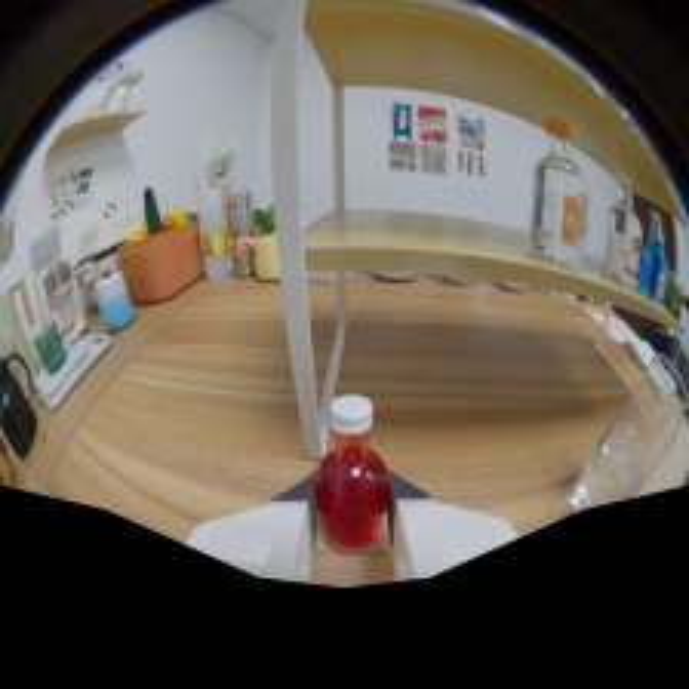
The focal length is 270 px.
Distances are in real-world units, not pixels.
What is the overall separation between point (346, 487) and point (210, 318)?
0.388 m

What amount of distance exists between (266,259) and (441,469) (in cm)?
47.5

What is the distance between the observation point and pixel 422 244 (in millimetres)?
112

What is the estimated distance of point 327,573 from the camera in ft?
0.390

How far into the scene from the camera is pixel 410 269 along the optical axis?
109 millimetres

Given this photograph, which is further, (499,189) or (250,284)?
(499,189)

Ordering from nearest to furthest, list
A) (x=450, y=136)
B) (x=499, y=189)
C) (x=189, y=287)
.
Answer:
1. (x=189, y=287)
2. (x=450, y=136)
3. (x=499, y=189)

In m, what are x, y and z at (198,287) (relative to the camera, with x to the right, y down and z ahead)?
(-0.334, -0.135, 0.540)

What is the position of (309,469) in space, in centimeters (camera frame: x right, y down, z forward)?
(-2.7, 9.3, 18.9)

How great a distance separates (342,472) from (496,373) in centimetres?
24.9

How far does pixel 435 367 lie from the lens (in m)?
0.292

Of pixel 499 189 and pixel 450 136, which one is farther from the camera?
pixel 499 189

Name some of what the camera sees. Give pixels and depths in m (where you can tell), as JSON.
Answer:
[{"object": "blue cup", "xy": [112, 299]}, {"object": "orange box", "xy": [158, 262], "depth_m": 0.426}, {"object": "dark kettle", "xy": [16, 407]}, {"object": "wooden shelf", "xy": [462, 247], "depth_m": 0.113}, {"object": "white shelf post", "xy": [293, 232], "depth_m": 0.102}, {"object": "clear glass", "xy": [619, 462]}]

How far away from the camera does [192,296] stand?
49.4 cm

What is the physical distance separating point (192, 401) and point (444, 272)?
0.260 m

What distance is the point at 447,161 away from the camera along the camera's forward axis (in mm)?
1423

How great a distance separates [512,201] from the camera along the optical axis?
1.489 m

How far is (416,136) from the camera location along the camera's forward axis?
4.440 ft
